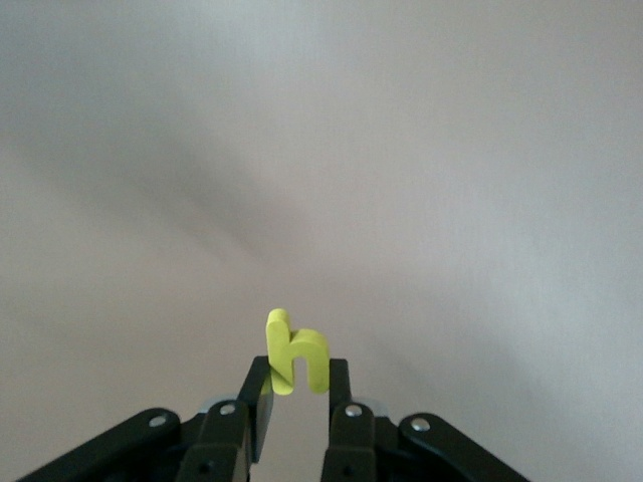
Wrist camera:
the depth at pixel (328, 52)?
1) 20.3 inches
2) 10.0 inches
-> 2
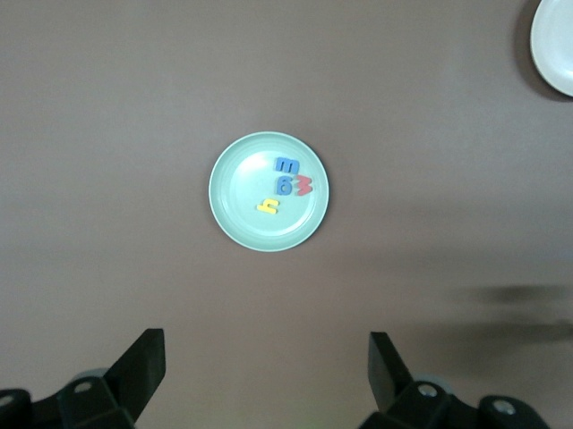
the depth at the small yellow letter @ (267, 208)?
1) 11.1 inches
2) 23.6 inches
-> 2
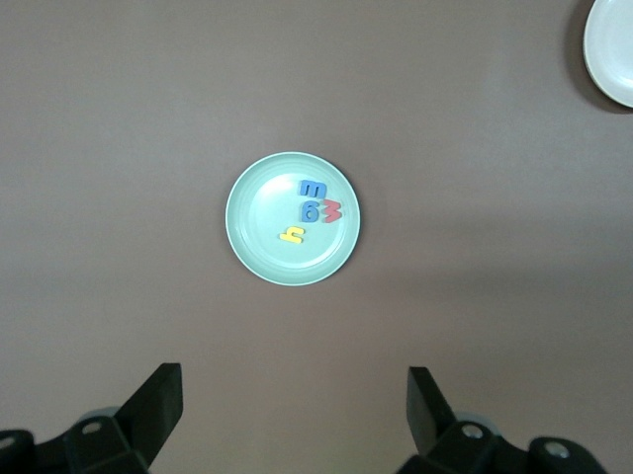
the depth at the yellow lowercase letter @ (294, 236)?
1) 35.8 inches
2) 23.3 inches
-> 2
